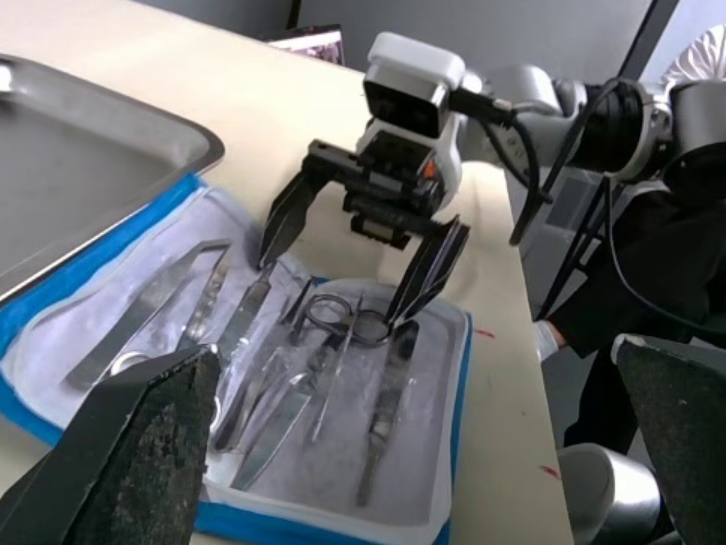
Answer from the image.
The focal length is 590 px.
how far away is point (201, 274) from the camera in this shot
Give it in cm. -> 29.3
how far away is point (86, 261) from the camera in this shot
Give it in cm. -> 25.8
Which lies at the greater depth: point (246, 455) or point (530, 198)? -> point (530, 198)
Based on this photo, what's the distance between point (342, 499) and point (509, 326) (cm)? -> 16.8
What's the camera depth reading for point (342, 499) (cm)? -> 21.7
How far is point (69, 316) from me, looking through this camera (cm)? -> 23.2
In three-dimensional space, how far apart are point (530, 198) and point (86, 261) (cm)? -> 24.5
Checking: how far is point (509, 326) from my camera right now (cm)? -> 34.5
